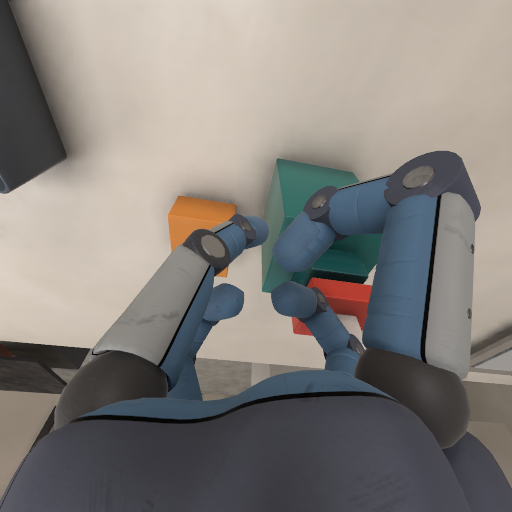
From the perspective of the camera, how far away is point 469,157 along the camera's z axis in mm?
271

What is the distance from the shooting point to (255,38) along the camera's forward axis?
20.3 cm

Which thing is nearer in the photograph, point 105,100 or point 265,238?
point 265,238

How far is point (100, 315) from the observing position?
521 mm

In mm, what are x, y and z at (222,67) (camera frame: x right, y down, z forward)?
(-32, -182, 217)

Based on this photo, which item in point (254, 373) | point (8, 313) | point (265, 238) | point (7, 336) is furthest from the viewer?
point (254, 373)

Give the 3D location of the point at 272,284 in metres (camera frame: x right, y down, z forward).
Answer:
(0.017, 0.030, 0.236)

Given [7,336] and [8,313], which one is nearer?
[8,313]

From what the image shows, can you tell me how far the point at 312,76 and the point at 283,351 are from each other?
610 mm

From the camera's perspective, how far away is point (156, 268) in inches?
16.18

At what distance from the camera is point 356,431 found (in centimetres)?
2.5

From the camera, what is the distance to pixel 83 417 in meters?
0.04

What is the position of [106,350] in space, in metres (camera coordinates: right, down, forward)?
(-0.031, 0.020, 0.047)

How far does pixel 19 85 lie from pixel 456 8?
389 millimetres

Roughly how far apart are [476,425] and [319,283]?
1.96 m

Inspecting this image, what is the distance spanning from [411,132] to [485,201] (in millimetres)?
165

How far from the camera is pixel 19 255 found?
0.39 metres

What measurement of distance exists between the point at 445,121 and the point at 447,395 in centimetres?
32.1

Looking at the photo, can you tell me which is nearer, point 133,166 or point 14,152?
point 14,152

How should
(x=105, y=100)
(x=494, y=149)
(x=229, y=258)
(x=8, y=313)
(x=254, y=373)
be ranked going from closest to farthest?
(x=229, y=258) → (x=105, y=100) → (x=494, y=149) → (x=8, y=313) → (x=254, y=373)

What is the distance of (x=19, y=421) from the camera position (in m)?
0.99

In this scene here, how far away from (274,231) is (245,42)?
0.17 metres

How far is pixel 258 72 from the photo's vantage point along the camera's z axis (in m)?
0.22
